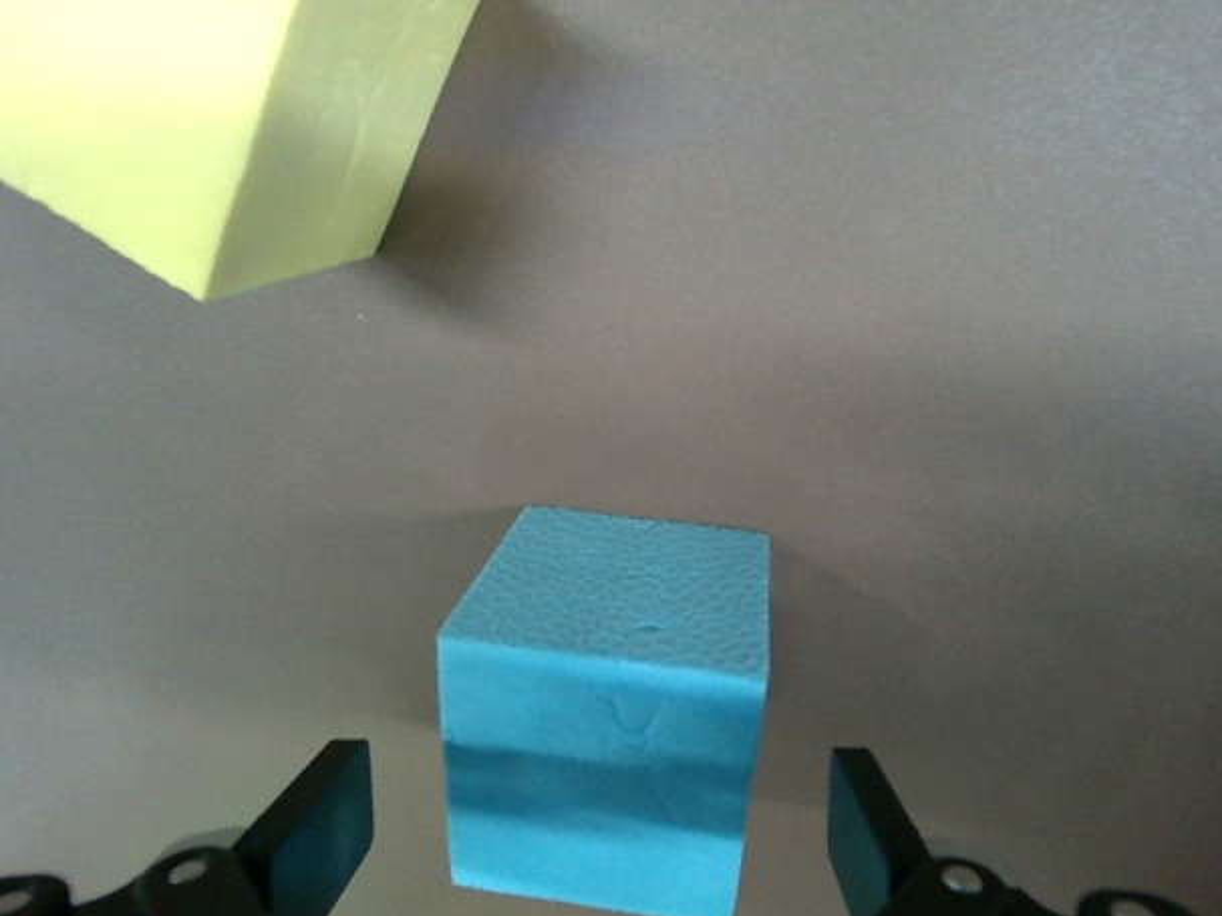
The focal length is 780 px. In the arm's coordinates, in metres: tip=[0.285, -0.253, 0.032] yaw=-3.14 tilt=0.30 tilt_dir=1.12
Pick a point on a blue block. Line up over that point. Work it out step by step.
Blue block: pixel (606, 645)
Going straight down, the gripper lands at: (601, 786)
Gap right in the image: about 0.006 m
Gap up in the image: about 0.044 m
Image right, in the arm's axes = (cos(yaw), sin(yaw)) = (cos(-3.14), sin(-3.14)) = (-1.000, -0.002)
Image up, in the arm's axes = (-sin(yaw), cos(yaw)) = (0.002, -1.000)
Move = gap right * image right + gap up * image up = 0.006 * (-1.000, -0.002) + 0.044 * (0.002, -1.000) = (-0.006, -0.044) m
Goal = tip + move = (0.285, -0.253) + (-0.006, -0.044) = (0.279, -0.297) m
Length of the move = sqrt((-0.006)^2 + (-0.044)^2) = 0.044 m
Lined up before moving (within 0.02 m)? 0.044 >= 0.02, so no
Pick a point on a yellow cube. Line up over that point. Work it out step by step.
Yellow cube: pixel (230, 139)
Going straight down, the gripper lands at: (601, 786)
Gap right in the image: about -0.043 m
Gap up in the image: about 0.125 m
Image right, in the arm's axes = (cos(yaw), sin(yaw)) = (cos(-3.14), sin(-3.14)) = (-1.000, -0.002)
Image up, in the arm's axes = (-sin(yaw), cos(yaw)) = (0.002, -1.000)
Move = gap right * image right + gap up * image up = -0.043 * (-1.000, -0.002) + 0.125 * (0.002, -1.000) = (0.043, -0.125) m
Goal = tip + move = (0.285, -0.253) + (0.043, -0.125) = (0.328, -0.378) m
Length of the move = sqrt(0.043^2 + (-0.125)^2) = 0.132 m
Lined up before moving (within 0.02 m)? 0.132 >= 0.02, so no
